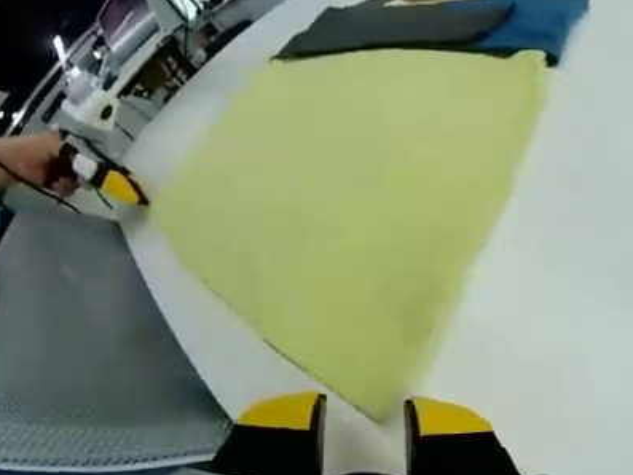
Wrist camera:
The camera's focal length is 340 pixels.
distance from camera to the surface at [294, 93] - 12.6 in
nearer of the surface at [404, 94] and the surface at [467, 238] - the surface at [467, 238]
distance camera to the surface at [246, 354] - 7.1 in
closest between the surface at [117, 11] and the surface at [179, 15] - the surface at [117, 11]
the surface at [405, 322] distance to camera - 5.4 in
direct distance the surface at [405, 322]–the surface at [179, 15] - 261.3 in
